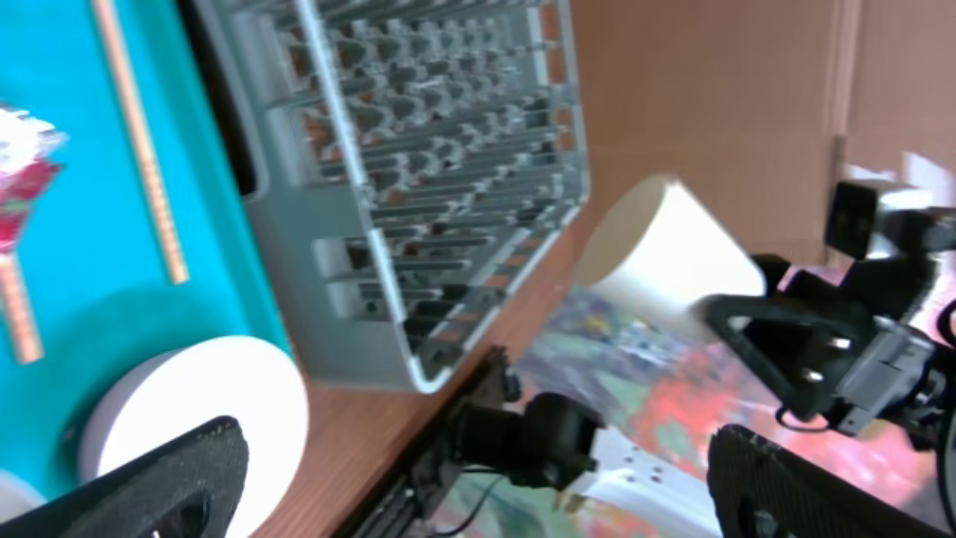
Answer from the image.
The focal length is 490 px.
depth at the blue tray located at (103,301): 25.6 centimeters.
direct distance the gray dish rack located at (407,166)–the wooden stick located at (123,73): 25.1 centimeters.
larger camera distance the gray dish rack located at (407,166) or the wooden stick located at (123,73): The gray dish rack.
